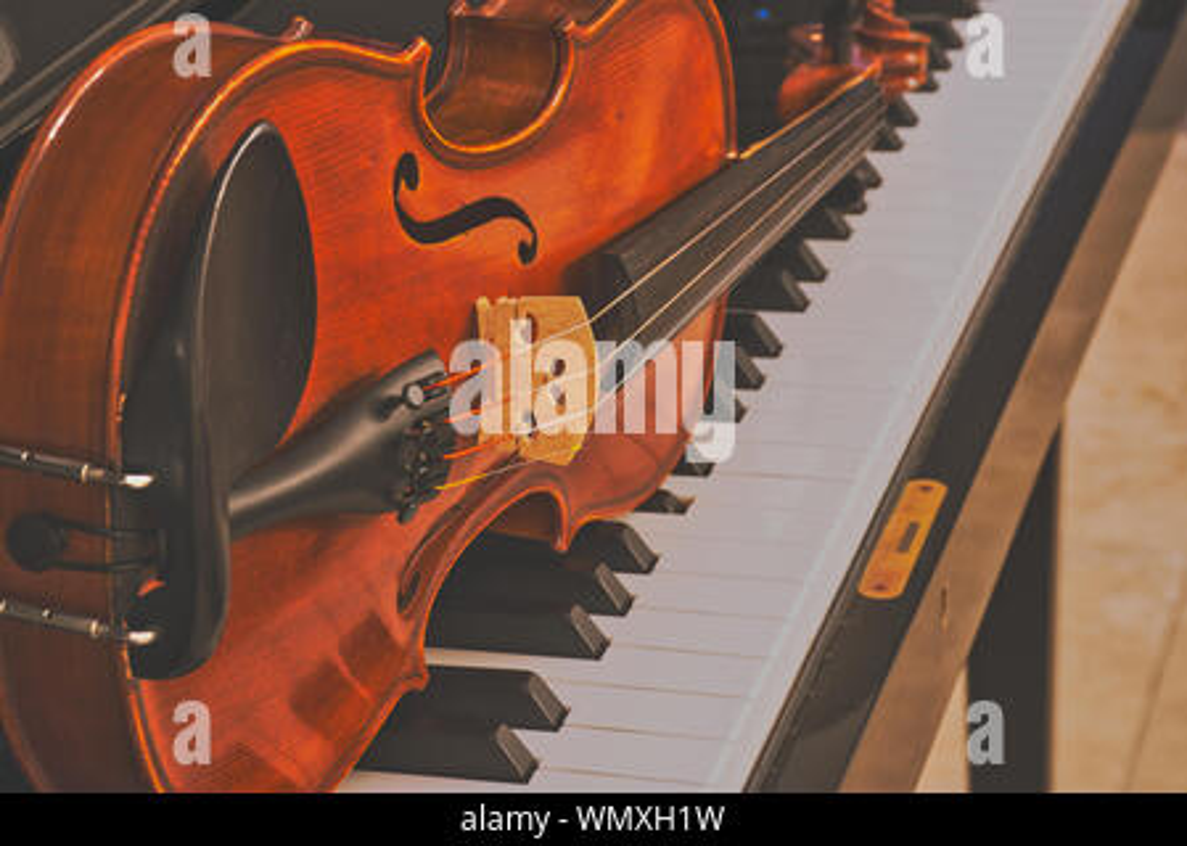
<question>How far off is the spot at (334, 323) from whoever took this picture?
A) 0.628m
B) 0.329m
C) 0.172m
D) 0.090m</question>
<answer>A) 0.628m</answer>
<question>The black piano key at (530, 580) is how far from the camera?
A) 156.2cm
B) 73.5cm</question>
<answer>B) 73.5cm</answer>
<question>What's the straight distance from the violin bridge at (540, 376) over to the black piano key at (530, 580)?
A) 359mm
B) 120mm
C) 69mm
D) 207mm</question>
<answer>C) 69mm</answer>
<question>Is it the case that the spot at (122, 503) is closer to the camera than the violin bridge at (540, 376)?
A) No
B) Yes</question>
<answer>B) Yes</answer>
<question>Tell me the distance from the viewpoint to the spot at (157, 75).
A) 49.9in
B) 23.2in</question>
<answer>B) 23.2in</answer>
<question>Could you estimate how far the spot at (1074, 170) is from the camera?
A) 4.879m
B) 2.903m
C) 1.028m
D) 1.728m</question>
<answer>C) 1.028m</answer>
